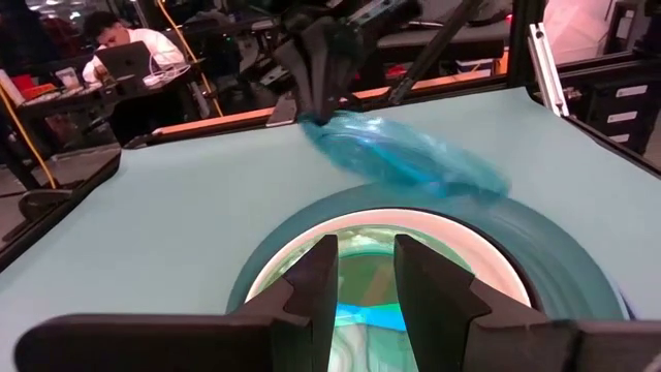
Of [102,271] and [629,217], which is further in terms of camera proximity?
[102,271]

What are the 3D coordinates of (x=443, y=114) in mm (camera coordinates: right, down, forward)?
(179, -122, 544)

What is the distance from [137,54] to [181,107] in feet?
1.264

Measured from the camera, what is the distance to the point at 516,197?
1.141ft

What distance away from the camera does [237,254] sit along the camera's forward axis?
1.176 feet

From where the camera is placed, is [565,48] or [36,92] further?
[565,48]

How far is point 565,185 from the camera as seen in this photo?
0.351 metres

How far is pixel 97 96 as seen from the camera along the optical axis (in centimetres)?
178.3

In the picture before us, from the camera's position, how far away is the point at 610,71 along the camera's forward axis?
54.6 centimetres

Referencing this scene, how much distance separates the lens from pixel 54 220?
1.592 feet

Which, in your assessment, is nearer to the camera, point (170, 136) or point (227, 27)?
point (170, 136)

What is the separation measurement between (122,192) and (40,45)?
10.308 ft

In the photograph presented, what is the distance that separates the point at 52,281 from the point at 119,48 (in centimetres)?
211.8

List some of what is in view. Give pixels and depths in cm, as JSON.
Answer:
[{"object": "laptop", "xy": [124, 56], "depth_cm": 199.9}]

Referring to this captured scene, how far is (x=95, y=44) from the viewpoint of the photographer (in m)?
2.031

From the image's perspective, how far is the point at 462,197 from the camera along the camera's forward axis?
0.298 metres

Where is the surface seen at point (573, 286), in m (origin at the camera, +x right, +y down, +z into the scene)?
(0.162, 0.066, 0.224)

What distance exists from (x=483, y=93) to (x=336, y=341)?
52.6 centimetres
